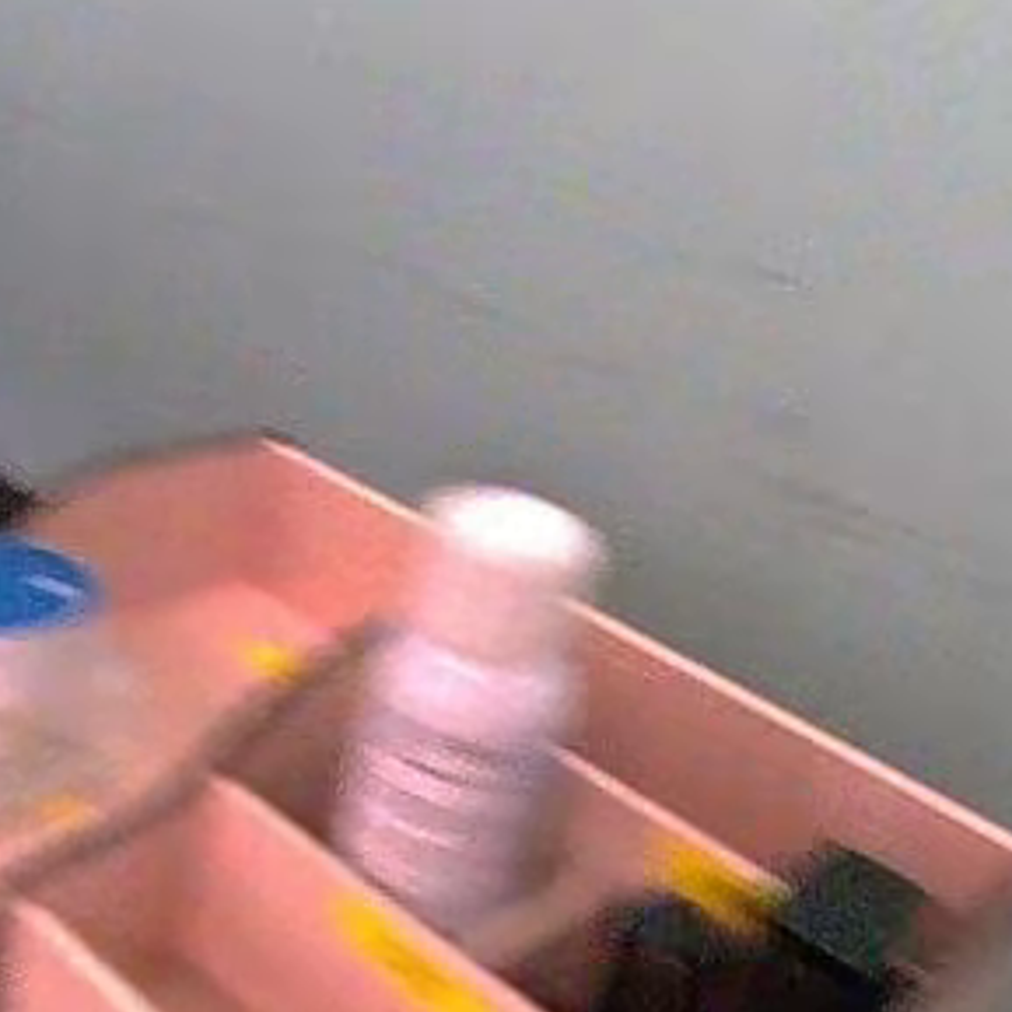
Q: Width of the bottle near (470,691) please. Measure in inches. Tell me briefly.
A: The bottle near (470,691): about 1.8 inches.
Q: Give me the longest visible dimension of the bottle near (470,691). Measure in inches. Tell me briefly.
A: I make the bottle near (470,691) about 3.9 inches.
Q: For this image, determine the depth of the bottle near (470,691). Measure in inches. Tell me briefly.
A: 11.6 inches, roughly.
